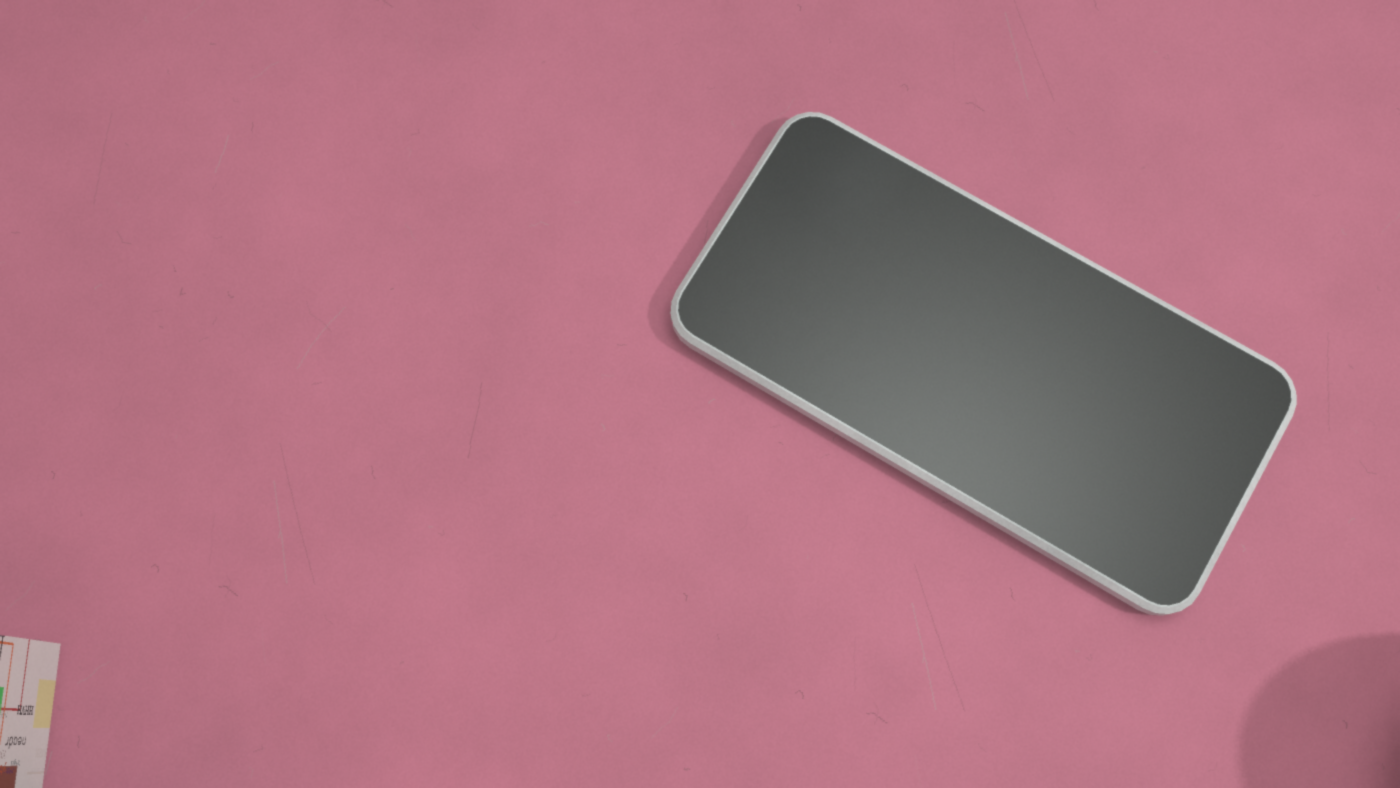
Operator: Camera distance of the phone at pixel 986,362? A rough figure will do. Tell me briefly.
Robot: 38 cm from the camera.
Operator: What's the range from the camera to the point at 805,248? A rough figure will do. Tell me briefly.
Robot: Estimated at 38 cm.
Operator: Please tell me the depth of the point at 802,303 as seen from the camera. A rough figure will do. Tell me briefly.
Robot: Roughly 38 cm from the viewpoint.
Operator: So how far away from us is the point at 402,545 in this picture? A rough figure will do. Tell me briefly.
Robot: That's 37 cm.
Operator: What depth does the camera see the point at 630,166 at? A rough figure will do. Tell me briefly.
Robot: The depth is 40 cm.
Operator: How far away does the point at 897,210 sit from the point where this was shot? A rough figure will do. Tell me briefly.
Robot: That's 39 cm.
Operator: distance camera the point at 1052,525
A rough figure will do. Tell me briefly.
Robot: Looks like 37 cm.
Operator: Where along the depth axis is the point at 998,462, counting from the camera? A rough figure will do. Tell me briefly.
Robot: Approximately 37 cm.
